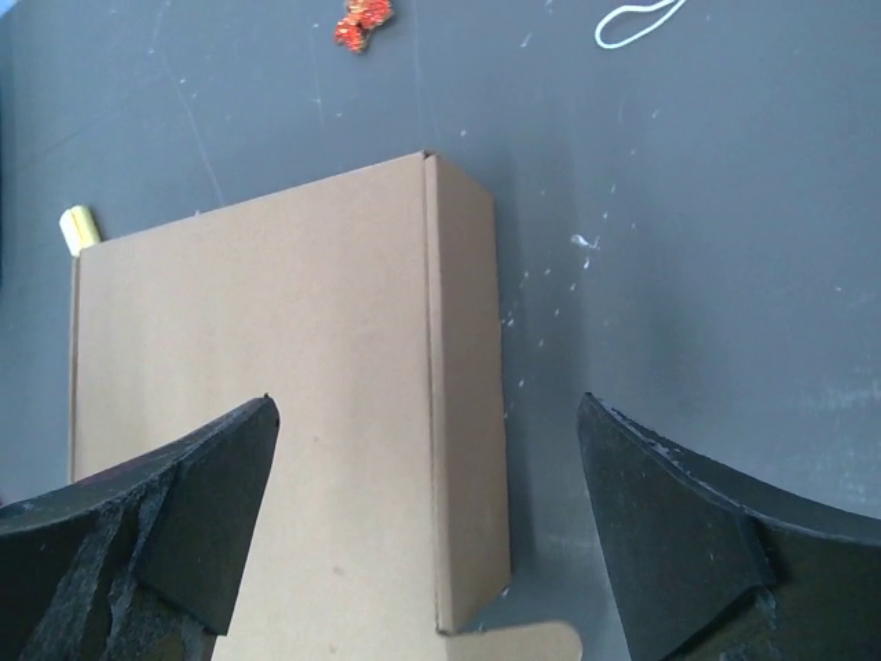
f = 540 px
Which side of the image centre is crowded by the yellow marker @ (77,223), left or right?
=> Left
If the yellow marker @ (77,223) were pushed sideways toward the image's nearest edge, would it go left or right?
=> Left
